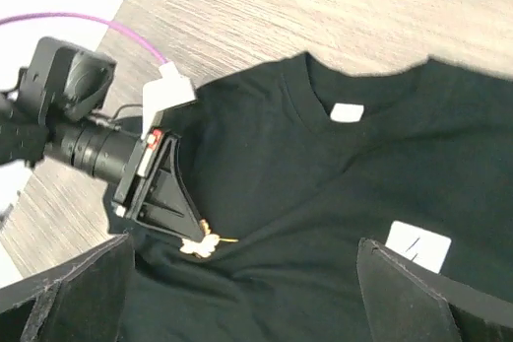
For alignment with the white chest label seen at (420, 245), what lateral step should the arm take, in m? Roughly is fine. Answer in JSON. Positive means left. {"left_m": -0.15}
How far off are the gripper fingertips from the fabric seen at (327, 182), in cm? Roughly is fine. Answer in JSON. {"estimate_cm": 25}
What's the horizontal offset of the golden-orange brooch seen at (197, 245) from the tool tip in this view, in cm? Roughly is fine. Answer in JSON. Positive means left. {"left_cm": 6}
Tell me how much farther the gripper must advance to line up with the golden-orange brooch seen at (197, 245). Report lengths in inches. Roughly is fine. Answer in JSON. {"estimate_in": 6}
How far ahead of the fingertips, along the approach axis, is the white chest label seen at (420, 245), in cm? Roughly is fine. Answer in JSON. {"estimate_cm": 10}
